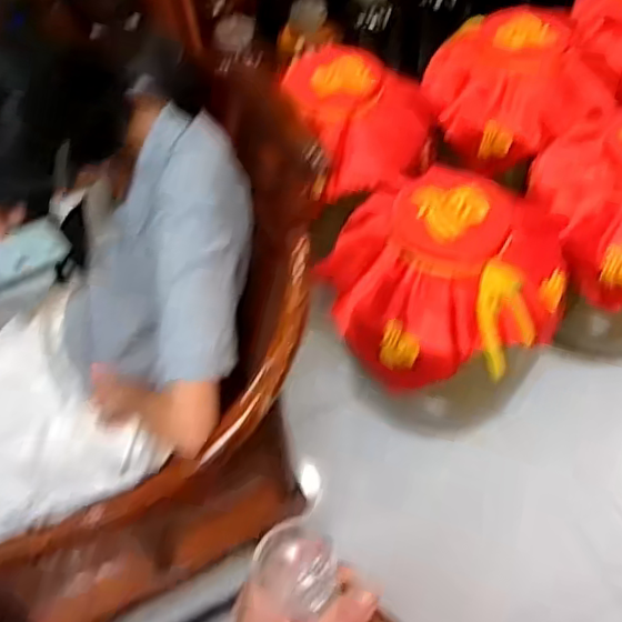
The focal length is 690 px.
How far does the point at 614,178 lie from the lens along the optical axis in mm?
1235

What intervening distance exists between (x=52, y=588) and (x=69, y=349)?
339 millimetres

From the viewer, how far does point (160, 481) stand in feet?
2.721

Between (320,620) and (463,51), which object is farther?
(463,51)

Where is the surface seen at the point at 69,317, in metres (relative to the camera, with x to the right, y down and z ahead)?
(-0.379, 0.005, 1.093)

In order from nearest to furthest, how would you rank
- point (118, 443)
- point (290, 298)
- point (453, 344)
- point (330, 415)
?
point (290, 298), point (118, 443), point (453, 344), point (330, 415)

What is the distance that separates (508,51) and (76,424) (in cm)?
115.2

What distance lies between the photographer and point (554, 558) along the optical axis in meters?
1.332

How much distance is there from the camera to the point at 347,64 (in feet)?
4.747

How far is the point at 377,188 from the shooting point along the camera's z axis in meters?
1.428

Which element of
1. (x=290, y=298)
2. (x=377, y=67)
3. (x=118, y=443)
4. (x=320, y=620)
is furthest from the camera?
(x=377, y=67)

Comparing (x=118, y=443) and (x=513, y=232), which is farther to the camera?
(x=513, y=232)

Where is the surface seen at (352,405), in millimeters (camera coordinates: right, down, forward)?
(94, 203, 1562)

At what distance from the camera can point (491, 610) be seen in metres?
1.355

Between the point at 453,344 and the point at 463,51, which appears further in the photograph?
the point at 463,51

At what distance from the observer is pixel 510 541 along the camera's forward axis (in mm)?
1381

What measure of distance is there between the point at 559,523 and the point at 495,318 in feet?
1.508

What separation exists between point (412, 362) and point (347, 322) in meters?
0.145

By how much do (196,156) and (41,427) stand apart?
1.569 ft

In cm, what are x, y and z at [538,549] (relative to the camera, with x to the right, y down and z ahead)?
(42.9, 44.0, 135.3)

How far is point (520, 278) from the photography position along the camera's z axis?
3.866ft

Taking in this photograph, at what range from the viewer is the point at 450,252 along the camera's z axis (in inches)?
45.93

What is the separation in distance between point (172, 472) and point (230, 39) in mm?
1436
